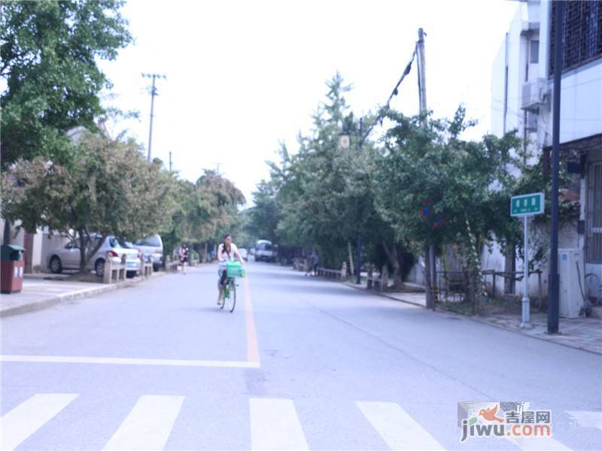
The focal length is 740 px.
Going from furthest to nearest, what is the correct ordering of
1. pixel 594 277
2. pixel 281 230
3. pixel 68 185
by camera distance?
1. pixel 281 230
2. pixel 68 185
3. pixel 594 277

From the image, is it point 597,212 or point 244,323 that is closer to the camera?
point 244,323

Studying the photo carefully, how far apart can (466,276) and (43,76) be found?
1356 cm

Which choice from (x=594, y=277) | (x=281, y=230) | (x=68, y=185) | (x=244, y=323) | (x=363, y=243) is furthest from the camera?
(x=281, y=230)

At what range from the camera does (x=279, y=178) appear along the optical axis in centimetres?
6544

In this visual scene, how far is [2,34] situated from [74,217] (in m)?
11.7

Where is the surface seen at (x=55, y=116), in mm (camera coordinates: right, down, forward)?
(-5815, -2591, 17453)

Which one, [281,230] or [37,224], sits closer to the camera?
[37,224]

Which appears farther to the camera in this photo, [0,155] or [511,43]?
[511,43]

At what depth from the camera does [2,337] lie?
12383 millimetres

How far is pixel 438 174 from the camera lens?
20156 millimetres

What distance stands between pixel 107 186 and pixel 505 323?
1482 cm

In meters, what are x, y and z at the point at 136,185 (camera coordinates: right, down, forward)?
(-6.19, -1.52, 27.77)

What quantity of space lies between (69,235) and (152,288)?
422cm

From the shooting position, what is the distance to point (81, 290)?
22.5m

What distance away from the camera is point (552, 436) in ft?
23.3

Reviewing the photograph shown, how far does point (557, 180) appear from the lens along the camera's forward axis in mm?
15961

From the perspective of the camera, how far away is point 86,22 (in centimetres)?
1736

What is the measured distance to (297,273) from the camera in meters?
57.1

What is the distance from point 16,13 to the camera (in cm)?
1573

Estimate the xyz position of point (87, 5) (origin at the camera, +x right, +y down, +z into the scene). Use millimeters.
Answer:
(-4990, -5149, 17250)

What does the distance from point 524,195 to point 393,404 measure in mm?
11464

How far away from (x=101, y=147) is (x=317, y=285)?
15.0m
